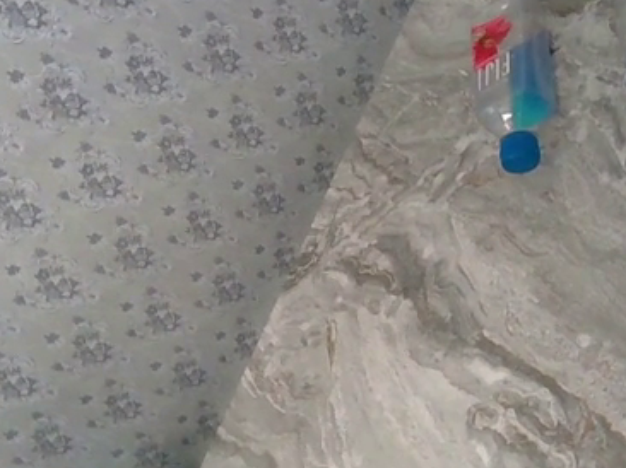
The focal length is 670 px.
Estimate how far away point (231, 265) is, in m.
0.799
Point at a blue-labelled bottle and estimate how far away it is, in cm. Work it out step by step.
Location: (510, 43)
Edges: (478, 85), (555, 80)
Size in pixels = sqrt((555 - 478)^2 + (85 - 80)^2) = 77 px
Physical size: about 6.2 cm
Depth = focal length * physical size / size in pixels = 670 * 6.2 / 77 = 53.9 cm
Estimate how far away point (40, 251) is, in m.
0.674
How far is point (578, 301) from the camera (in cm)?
49.4
